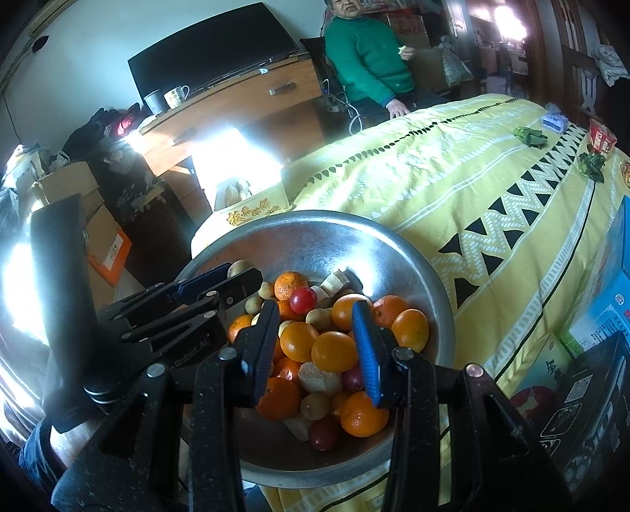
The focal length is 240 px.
range delta the spot at 250,115 minus the orange located at 334,352 - 65.0 centimetres
the spot at 240,389 depth estimate - 6.4 centimetres
camera proximity the spot at 457,393 vs the large steel bowl located at 397,252 - the spot at 457,393
the spot at 516,281 distance to camera - 22.0 centimetres
less depth (the spot at 312,139 vs the spot at 408,301) - the spot at 408,301
the spot at 409,289 camera distance - 22.2 centimetres
